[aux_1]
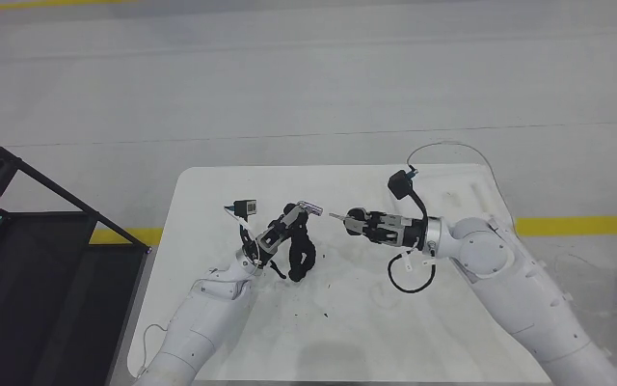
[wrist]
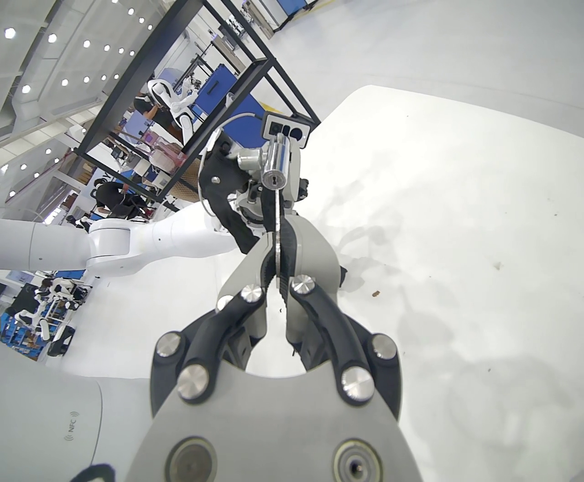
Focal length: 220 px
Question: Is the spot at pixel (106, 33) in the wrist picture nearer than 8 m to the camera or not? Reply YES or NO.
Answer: YES

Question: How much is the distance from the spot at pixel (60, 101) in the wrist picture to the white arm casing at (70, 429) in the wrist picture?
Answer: About 6.6 m

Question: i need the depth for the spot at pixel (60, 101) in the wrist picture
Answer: About 4.1 m

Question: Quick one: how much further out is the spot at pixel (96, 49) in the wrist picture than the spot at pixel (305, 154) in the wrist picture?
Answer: About 3.5 m

